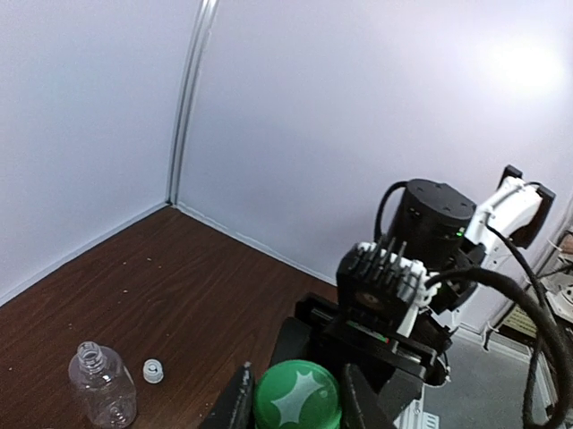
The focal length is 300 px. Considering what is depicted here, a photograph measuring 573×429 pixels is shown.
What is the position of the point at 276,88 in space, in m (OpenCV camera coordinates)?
(-0.043, -0.321, 0.670)

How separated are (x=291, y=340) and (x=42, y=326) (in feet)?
1.661

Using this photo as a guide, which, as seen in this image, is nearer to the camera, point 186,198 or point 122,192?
point 122,192

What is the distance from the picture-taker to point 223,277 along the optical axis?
0.658 meters

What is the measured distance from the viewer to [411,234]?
203 millimetres

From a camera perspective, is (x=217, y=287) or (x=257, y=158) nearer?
(x=217, y=287)

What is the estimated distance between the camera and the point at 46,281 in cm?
46.5

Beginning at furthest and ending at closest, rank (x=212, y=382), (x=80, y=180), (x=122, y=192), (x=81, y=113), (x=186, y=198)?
1. (x=186, y=198)
2. (x=122, y=192)
3. (x=80, y=180)
4. (x=81, y=113)
5. (x=212, y=382)

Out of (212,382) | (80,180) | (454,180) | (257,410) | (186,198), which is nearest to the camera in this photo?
(257,410)

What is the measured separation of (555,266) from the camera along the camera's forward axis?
554 mm

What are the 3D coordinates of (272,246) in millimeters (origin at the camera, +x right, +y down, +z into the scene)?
(-60, 64, 835)

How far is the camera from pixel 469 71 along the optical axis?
1.659 feet

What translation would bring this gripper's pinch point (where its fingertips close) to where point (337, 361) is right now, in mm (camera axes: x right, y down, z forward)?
(26, 35, 83)

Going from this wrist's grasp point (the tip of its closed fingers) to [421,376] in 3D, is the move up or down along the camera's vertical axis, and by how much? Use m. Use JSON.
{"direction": "down", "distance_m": 0.037}

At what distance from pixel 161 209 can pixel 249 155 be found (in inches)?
11.92

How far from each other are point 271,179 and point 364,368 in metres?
0.638

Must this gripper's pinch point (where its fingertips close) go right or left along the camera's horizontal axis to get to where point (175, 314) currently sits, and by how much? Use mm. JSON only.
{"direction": "left", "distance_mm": 228}

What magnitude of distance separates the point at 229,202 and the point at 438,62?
2.106 ft

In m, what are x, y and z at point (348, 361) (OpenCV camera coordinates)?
(0.034, 0.086, 0.171)

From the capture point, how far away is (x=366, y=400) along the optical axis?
2.71 inches

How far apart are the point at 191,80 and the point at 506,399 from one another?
1146 mm

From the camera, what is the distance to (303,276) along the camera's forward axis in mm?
741

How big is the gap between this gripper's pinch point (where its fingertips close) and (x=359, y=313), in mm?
71

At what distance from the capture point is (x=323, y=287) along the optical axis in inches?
28.81

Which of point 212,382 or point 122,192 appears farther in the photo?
point 122,192

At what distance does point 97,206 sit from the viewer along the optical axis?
60.2cm

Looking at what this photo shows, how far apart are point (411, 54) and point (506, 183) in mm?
355
